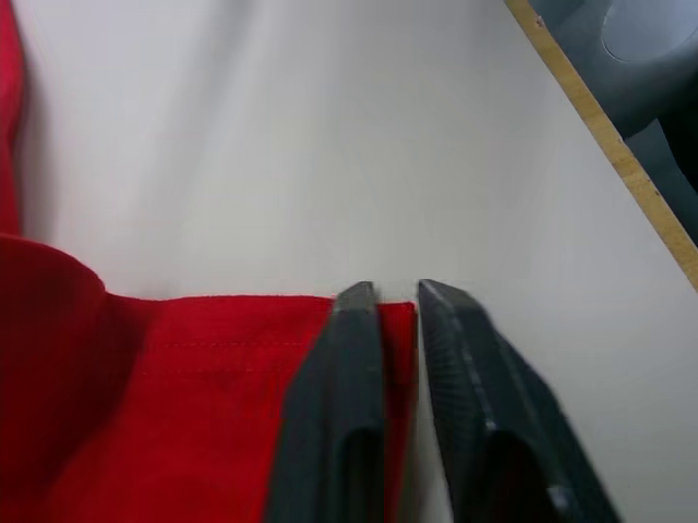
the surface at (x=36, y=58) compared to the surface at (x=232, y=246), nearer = surface at (x=232, y=246)
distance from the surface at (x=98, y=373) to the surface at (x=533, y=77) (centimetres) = 14
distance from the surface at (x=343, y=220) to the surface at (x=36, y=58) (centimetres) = 14
